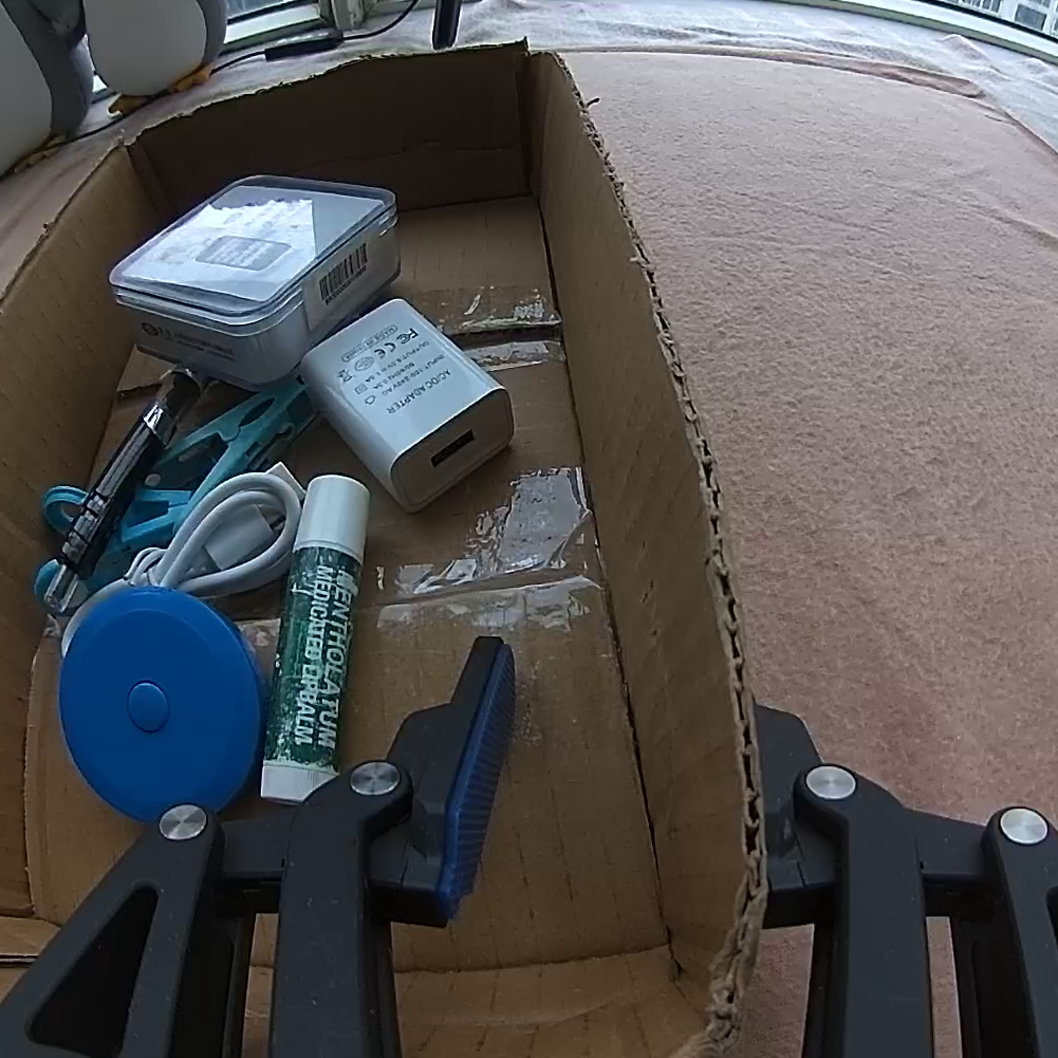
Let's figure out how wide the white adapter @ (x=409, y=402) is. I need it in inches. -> 1.4 in
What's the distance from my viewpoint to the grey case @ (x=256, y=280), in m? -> 0.142 m
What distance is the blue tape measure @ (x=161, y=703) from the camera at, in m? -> 0.104 m
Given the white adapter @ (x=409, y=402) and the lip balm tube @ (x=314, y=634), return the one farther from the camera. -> The white adapter
